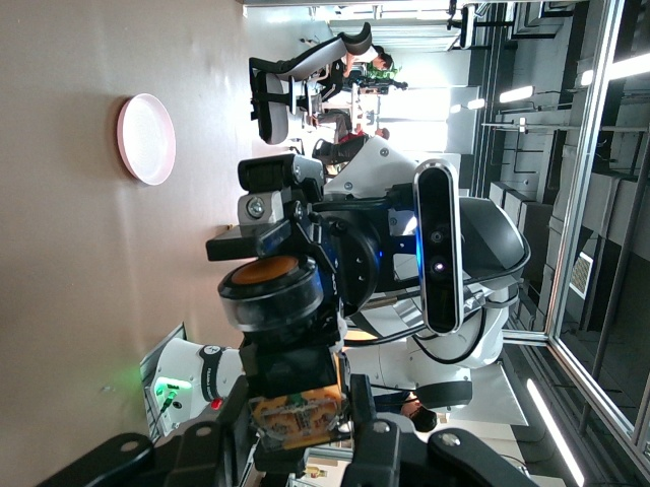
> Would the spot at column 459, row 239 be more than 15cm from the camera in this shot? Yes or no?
Yes.
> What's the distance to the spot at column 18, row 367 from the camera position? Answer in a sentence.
By my estimate, the spot at column 18, row 367 is 56cm from the camera.
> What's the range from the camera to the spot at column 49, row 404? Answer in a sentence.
Relative to the camera, the spot at column 49, row 404 sits at a depth of 61cm.
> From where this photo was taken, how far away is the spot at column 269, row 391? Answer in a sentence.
In camera coordinates, the spot at column 269, row 391 has a depth of 14cm.
